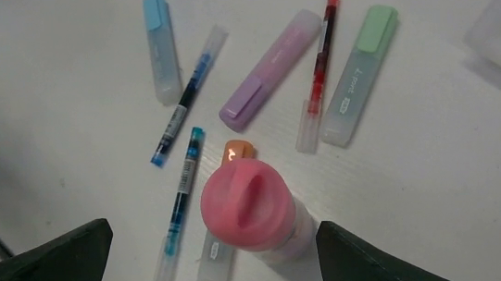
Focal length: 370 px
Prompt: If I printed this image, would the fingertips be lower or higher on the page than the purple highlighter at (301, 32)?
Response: The fingertips are lower in the image.

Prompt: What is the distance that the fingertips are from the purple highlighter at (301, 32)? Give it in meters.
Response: Close to 0.224 m.

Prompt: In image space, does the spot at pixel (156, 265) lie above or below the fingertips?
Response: The spot at pixel (156, 265) appears below the fingertips in the image.

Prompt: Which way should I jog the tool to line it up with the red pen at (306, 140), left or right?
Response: The red pen at (306, 140)? right.

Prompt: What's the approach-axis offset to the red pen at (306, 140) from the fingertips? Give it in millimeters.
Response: About 130 mm.

